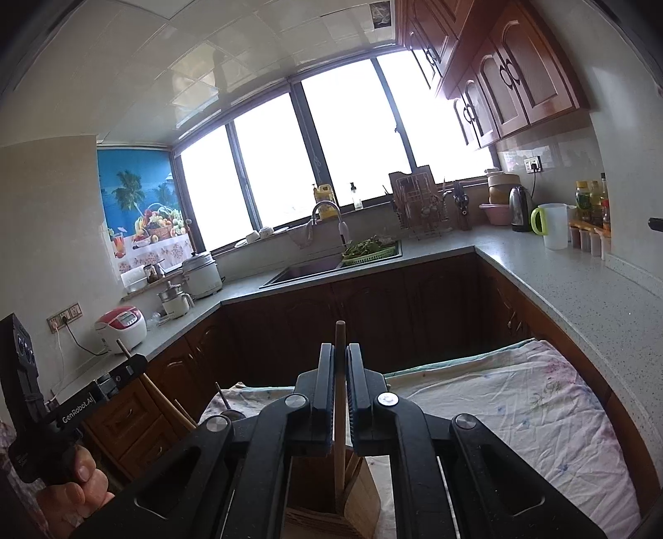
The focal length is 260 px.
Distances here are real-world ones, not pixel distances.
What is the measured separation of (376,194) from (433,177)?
1.560 ft

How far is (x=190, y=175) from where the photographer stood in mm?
2004

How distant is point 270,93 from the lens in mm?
1602

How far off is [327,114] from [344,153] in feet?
1.192

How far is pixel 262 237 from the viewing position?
6.195 feet

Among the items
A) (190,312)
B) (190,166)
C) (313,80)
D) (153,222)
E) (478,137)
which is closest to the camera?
(478,137)

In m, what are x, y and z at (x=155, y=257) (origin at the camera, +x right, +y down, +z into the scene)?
(-1.458, -0.215, 1.665)

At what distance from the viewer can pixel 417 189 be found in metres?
1.337

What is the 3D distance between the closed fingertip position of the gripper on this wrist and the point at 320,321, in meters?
1.209

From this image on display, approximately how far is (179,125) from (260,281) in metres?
1.693

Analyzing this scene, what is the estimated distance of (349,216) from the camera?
1.644 m

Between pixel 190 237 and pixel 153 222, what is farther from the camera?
pixel 190 237

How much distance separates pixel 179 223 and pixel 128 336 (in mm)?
1379

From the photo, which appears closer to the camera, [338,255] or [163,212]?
[338,255]

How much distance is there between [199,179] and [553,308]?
8.527 feet

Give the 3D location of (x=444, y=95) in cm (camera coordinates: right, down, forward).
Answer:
(69.4, -122.4, 121.0)

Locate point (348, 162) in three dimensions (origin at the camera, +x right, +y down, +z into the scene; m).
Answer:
(0.086, -0.893, 1.720)

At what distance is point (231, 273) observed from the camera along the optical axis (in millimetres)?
2018

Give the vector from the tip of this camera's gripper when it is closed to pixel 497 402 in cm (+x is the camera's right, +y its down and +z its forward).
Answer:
(26.4, 15.8, 19.9)

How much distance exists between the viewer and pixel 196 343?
3.896 feet

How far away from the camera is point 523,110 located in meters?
0.565

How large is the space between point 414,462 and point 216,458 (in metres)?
0.051

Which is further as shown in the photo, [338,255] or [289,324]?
[338,255]

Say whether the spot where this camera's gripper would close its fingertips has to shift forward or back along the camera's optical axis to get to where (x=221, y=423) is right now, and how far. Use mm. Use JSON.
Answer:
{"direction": "back", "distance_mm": 66}

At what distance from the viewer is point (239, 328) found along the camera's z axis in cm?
146.3

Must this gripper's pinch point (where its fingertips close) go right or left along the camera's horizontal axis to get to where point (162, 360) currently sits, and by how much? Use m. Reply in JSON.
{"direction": "left", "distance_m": 0.818}

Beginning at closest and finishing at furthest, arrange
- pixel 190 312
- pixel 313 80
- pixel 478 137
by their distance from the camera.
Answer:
pixel 478 137, pixel 190 312, pixel 313 80
